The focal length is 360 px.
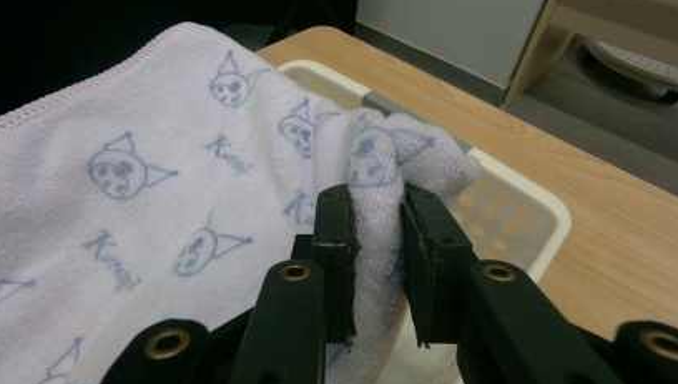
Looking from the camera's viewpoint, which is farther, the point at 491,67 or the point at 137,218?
the point at 491,67

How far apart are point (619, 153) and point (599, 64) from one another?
0.590 meters

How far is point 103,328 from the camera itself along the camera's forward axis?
0.357ft

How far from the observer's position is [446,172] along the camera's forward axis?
97 mm

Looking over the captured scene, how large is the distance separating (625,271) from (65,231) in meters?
0.326

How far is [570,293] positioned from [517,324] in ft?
0.763

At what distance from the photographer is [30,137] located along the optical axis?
12.0cm

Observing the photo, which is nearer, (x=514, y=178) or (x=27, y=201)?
(x=27, y=201)

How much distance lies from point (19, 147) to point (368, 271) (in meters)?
0.118

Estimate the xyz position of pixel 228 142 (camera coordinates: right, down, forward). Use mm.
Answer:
(-43, -20, 142)

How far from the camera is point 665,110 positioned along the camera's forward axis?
1.335 metres

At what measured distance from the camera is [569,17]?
41.76 inches

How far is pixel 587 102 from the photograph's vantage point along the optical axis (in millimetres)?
1356

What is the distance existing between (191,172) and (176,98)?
39 mm

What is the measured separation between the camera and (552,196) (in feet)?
0.618

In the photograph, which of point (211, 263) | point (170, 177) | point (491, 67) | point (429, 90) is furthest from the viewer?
point (491, 67)

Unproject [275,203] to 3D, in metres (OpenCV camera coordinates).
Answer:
(-0.021, 0.004, 0.119)

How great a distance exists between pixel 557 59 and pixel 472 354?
5.999 feet

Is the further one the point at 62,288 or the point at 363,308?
the point at 62,288

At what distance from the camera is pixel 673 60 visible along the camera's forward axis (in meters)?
0.966

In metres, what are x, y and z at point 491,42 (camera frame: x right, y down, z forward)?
(0.522, -0.513, 1.227)

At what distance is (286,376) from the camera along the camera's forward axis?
47 mm

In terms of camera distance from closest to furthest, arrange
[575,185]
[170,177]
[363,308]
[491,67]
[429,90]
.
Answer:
1. [363,308]
2. [170,177]
3. [575,185]
4. [429,90]
5. [491,67]
